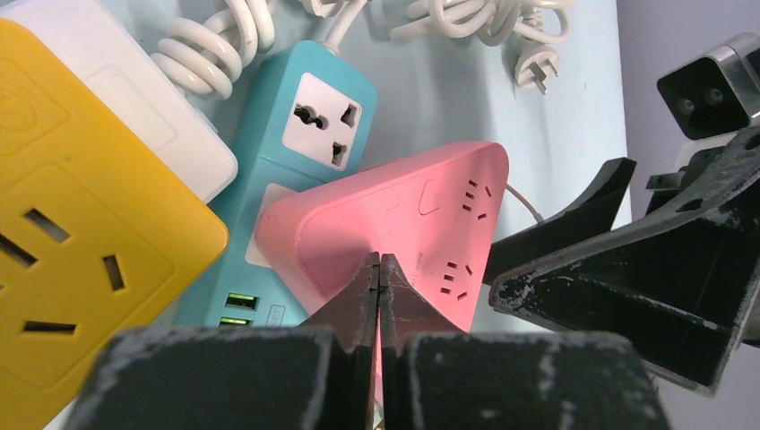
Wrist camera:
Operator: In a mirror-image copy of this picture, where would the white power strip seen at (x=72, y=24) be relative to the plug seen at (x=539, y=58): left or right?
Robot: right
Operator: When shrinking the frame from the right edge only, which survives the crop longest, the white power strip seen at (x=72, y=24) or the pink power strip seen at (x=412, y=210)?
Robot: the white power strip
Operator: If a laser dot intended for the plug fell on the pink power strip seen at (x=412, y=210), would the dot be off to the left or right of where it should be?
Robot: left
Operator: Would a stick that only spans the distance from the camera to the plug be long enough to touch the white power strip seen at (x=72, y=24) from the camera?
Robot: yes
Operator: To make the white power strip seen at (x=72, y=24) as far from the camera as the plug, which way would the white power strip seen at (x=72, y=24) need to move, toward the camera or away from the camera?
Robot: away from the camera
